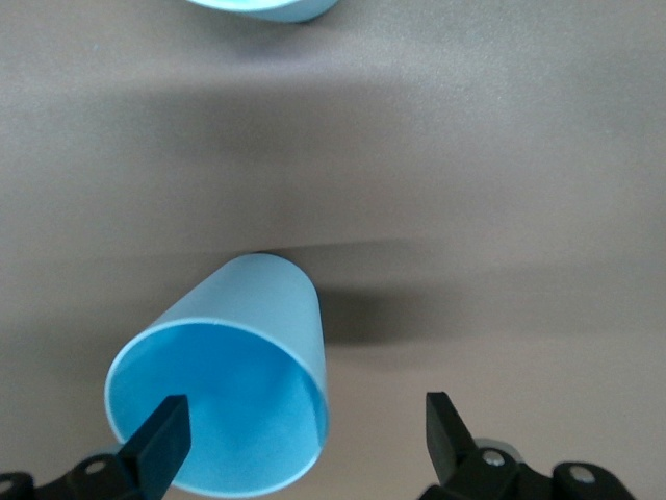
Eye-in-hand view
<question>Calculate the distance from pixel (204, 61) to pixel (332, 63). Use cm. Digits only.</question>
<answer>5.7</answer>
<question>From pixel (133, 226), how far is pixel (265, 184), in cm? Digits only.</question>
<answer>7.3</answer>
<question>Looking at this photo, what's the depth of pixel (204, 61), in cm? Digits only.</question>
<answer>17.7</answer>
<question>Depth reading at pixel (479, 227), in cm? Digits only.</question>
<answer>19.8</answer>
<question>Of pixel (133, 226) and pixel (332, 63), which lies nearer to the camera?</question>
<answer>pixel (332, 63)</answer>
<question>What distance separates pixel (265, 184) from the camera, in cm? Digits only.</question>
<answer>19.5</answer>
